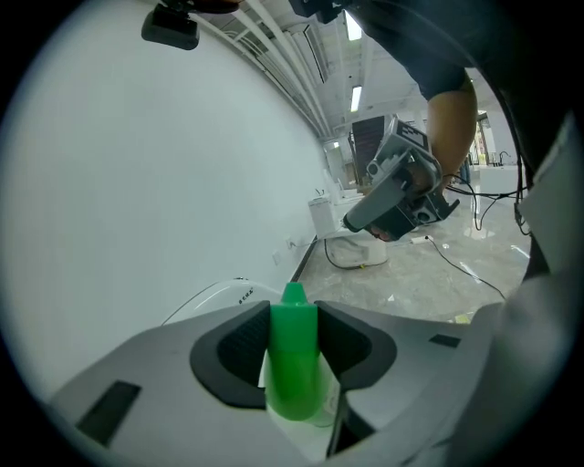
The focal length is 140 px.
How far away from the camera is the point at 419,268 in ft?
3.816

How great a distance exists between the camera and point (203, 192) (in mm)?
590

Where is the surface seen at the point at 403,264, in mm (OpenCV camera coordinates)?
(1264, 360, 1295)

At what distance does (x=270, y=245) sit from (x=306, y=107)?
412.0cm

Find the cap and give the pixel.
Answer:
(293, 333)

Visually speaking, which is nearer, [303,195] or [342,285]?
[342,285]

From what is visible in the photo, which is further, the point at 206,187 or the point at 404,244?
the point at 404,244

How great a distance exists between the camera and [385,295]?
104.3cm

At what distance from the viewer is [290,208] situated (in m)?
1.450

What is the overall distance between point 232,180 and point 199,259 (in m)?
0.493

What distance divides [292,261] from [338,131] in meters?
5.909

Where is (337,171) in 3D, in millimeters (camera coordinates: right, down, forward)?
(1591, -2194, 4534)

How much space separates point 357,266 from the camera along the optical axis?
4.929 ft

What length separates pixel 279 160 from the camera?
134.4cm

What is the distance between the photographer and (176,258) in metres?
0.447

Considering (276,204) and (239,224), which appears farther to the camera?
(276,204)

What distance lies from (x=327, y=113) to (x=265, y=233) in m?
5.140

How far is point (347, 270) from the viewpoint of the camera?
149.4 centimetres
